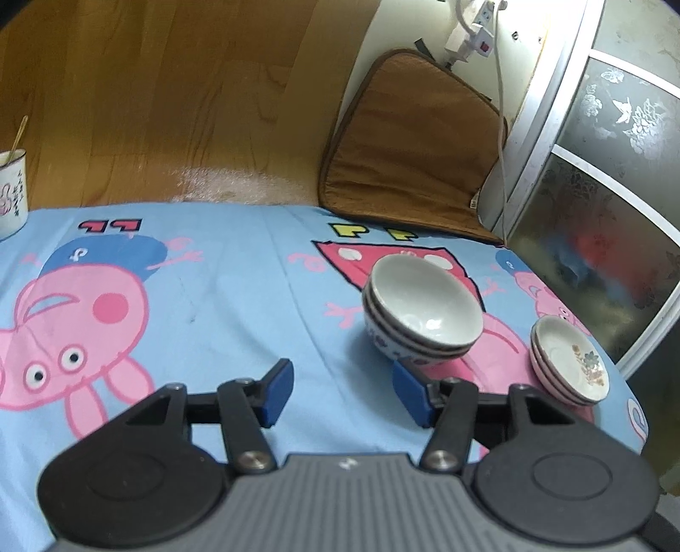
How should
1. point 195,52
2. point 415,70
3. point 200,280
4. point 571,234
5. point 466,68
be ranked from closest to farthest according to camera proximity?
point 200,280 < point 195,52 < point 415,70 < point 466,68 < point 571,234

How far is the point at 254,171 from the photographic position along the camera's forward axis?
0.426 metres

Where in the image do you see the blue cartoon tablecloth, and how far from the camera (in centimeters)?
(220, 297), 23.5 centimeters

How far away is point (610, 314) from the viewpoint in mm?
476

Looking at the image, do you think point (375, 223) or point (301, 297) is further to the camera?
point (375, 223)

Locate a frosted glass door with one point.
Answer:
[604, 212]

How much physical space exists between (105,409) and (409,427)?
19.1 cm

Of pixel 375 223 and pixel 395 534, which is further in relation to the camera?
pixel 375 223

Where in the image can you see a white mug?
(10, 191)

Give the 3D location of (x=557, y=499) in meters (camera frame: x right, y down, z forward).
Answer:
(0.039, 0.039, 0.039)

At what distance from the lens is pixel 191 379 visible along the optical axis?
17.2cm

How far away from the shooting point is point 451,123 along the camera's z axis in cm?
48.6

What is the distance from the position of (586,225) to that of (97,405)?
2.522 feet

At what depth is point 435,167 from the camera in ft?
1.784

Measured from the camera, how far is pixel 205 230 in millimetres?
310

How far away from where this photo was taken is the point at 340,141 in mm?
447

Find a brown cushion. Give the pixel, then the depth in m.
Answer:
[408, 148], 0.492 m

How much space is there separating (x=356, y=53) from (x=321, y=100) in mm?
92

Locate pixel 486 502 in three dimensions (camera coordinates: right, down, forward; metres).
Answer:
(0.025, 0.038, 0.044)

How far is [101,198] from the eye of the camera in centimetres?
29.6

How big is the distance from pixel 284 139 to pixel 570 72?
0.647 m
